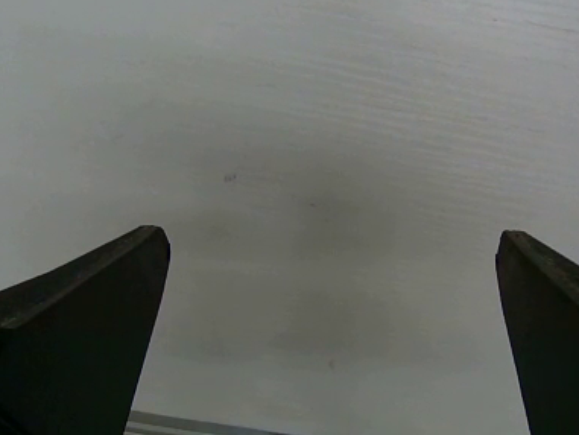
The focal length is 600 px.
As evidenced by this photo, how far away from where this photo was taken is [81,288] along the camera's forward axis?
4.36 inches

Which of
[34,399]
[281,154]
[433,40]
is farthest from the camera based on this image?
[281,154]

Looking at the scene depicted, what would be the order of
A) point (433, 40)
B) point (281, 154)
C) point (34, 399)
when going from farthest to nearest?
point (281, 154) > point (433, 40) > point (34, 399)

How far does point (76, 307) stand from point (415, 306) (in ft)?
0.67

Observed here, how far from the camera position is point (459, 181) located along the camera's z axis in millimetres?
260

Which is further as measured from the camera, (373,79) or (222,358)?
(222,358)

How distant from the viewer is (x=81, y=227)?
290 millimetres

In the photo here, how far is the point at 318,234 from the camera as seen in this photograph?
10.90 inches

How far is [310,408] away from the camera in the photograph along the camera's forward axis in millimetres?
313

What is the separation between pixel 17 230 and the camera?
294 mm

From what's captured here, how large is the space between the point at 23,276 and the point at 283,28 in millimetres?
174

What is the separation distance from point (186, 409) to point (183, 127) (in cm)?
15.0

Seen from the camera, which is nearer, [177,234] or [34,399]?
[34,399]

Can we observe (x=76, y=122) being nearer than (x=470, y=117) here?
No

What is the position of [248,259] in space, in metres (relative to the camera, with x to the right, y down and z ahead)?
(-0.019, 0.019, 0.286)

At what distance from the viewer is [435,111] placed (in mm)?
249

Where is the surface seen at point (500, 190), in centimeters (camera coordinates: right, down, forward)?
(9.4, -1.2, 25.9)

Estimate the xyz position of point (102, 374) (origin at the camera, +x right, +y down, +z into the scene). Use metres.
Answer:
(-0.036, 0.030, 0.121)

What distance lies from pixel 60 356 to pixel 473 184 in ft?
0.65

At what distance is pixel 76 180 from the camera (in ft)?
0.92

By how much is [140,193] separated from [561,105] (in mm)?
191

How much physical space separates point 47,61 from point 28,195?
0.209 ft

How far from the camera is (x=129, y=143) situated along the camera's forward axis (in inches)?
10.69
